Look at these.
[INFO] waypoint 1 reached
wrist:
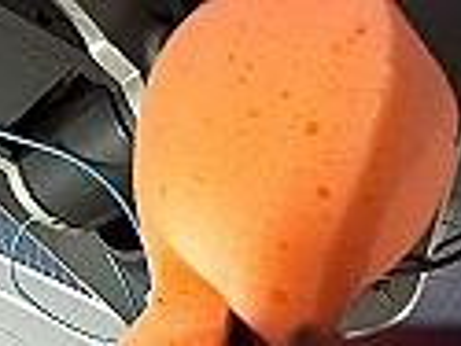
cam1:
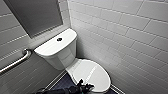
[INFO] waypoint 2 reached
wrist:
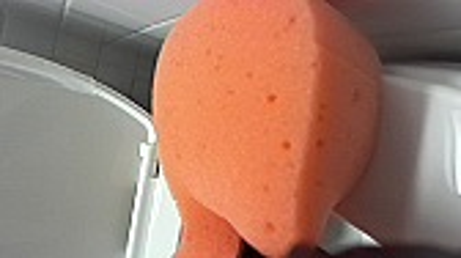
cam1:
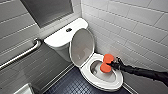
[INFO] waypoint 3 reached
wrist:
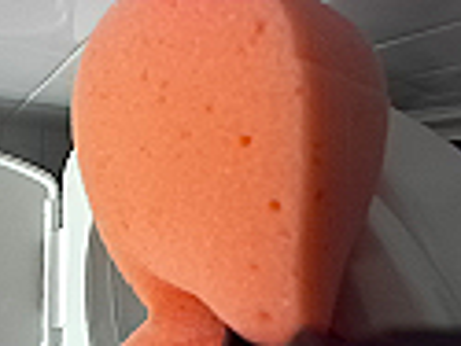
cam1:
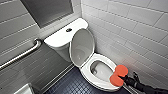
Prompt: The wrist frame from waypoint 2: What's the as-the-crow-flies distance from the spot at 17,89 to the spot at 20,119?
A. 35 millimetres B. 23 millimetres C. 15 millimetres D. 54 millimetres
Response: A

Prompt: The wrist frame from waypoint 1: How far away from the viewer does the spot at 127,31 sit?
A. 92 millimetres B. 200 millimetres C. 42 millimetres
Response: B

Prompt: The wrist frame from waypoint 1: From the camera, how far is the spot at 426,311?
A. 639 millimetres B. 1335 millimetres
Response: A

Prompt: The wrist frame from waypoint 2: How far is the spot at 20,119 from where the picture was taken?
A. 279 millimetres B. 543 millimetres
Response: A

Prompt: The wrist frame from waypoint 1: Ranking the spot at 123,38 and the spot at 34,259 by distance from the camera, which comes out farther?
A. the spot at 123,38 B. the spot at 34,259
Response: B

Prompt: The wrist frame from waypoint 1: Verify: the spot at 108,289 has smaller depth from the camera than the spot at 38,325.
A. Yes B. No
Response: A

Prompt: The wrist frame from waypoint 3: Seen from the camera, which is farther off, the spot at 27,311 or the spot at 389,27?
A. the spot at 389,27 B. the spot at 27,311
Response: B

